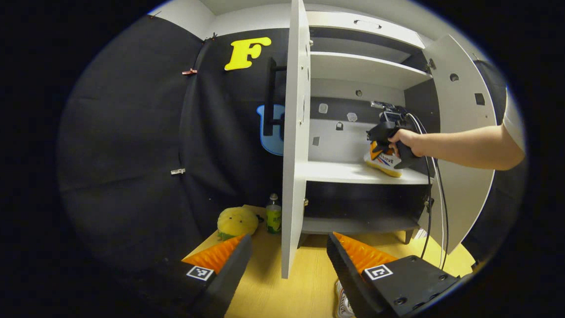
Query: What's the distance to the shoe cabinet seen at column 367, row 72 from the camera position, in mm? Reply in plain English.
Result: Approximately 479 millimeters.
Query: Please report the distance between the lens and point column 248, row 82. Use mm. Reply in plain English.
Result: Estimated at 779 millimeters.
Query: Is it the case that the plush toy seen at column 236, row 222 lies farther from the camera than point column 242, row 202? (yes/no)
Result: no
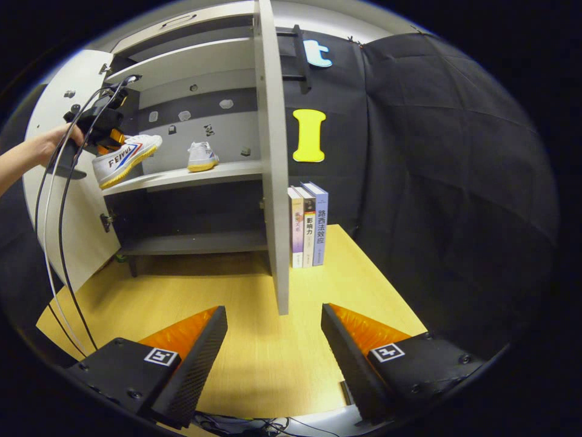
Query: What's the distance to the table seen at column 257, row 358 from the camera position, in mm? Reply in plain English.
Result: Approximately 279 millimeters.
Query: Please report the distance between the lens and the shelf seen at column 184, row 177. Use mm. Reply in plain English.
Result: Estimated at 387 millimeters.
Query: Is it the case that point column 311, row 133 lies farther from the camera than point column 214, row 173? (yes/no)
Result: yes
